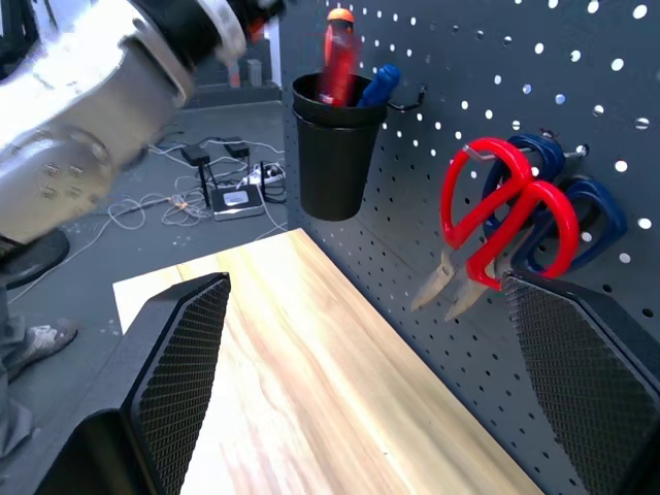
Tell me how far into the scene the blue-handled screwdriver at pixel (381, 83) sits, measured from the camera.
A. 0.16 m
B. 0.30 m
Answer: B
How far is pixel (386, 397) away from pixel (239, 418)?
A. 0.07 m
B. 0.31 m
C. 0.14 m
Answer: C
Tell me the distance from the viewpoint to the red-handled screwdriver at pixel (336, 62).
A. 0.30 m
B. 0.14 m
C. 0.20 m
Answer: A
